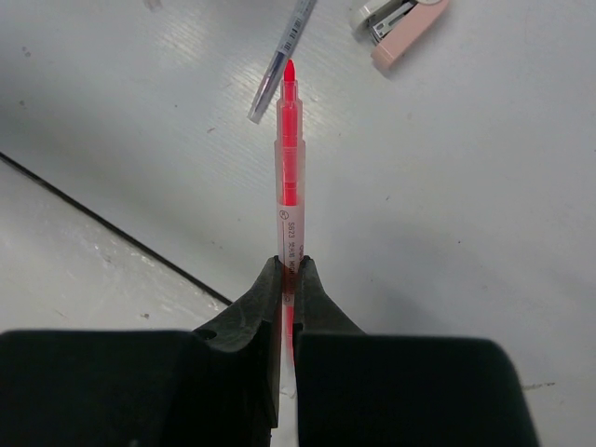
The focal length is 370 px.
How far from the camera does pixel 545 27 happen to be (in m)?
0.252

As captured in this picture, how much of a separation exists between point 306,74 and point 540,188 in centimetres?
19.1

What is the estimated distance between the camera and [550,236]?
0.877 ft

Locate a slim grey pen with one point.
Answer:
[280,60]

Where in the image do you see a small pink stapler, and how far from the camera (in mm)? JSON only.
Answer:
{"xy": [402, 26], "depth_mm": 239}

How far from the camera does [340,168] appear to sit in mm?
276

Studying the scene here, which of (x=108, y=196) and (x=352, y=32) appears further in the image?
(x=108, y=196)

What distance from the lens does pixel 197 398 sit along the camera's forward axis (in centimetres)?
3.9

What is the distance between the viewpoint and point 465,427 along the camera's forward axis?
29 millimetres

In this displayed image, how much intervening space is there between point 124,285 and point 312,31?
249 millimetres

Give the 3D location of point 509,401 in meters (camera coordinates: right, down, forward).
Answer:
(0.017, 0.015, 0.030)

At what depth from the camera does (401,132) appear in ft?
0.884

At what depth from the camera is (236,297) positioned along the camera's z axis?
0.972ft

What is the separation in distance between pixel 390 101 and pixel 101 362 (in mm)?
268

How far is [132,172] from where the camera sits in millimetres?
292

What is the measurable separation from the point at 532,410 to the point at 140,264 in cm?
33.3

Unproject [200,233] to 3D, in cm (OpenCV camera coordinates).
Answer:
(-8.4, 1.0, 29.3)

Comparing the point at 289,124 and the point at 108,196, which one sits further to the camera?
the point at 108,196

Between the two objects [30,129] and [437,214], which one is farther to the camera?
[30,129]

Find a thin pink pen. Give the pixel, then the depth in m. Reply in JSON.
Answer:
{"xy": [290, 168], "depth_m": 0.119}
